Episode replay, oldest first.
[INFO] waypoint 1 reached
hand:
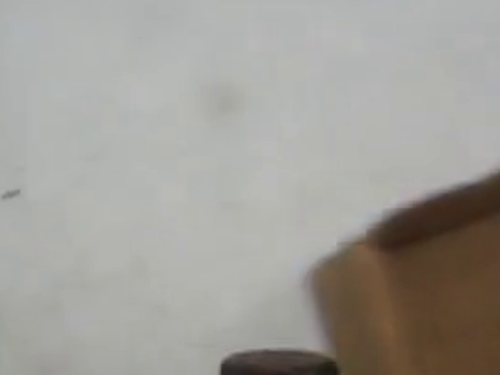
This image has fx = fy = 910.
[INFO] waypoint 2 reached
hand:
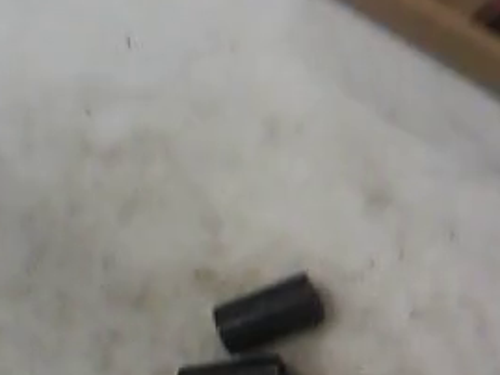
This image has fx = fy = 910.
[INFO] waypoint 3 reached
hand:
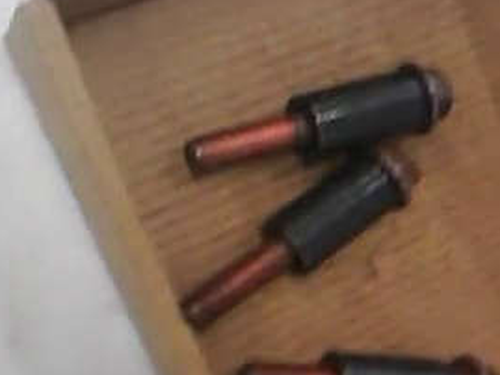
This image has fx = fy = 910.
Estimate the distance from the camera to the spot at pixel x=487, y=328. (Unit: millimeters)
268 millimeters
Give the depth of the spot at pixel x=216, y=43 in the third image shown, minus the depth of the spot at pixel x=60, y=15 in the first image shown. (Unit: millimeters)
56 millimeters
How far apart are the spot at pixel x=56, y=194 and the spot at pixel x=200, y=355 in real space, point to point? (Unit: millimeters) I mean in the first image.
43 millimeters
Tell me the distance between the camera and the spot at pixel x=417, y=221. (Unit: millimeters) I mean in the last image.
260 millimeters
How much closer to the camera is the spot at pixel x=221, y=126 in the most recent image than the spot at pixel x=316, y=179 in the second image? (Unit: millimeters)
86 millimeters
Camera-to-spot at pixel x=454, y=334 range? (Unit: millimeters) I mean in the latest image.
264 millimeters
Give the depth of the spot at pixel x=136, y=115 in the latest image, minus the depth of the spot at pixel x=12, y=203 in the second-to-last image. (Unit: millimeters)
-120 millimeters
